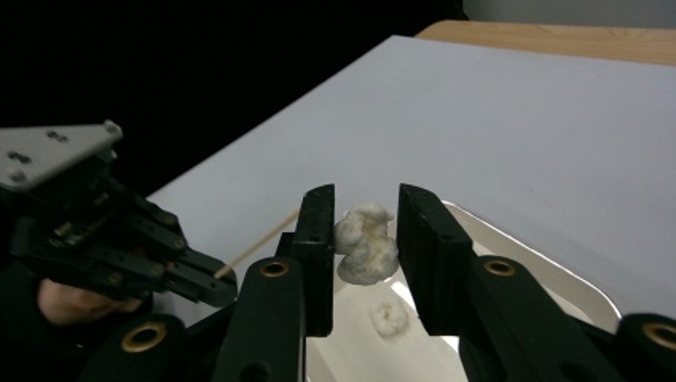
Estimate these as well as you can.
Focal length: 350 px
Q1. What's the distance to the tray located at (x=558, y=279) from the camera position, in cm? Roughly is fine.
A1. around 19 centimeters

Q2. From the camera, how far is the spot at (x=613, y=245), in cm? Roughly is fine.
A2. around 20 centimeters

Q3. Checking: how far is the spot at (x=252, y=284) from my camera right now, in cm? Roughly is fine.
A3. around 6 centimeters

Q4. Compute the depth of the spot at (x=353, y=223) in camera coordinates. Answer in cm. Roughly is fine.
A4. around 9 centimeters

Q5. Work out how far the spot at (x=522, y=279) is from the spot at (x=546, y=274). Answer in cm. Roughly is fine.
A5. around 16 centimeters

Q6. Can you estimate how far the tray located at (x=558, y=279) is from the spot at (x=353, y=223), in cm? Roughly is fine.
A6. around 16 centimeters

